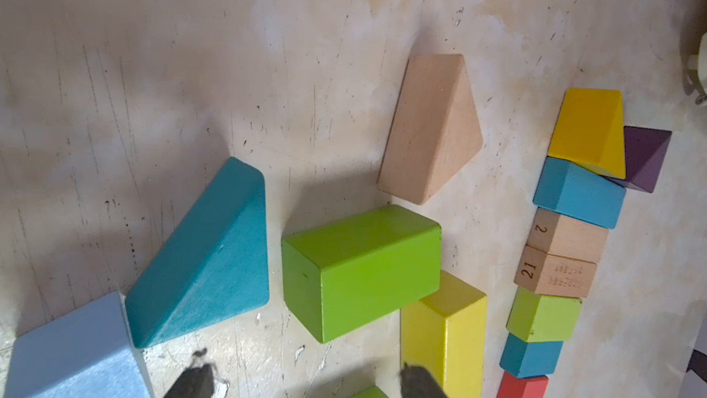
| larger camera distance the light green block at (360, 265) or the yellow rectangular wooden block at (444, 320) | The yellow rectangular wooden block. |
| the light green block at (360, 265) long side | 0.067 m. |
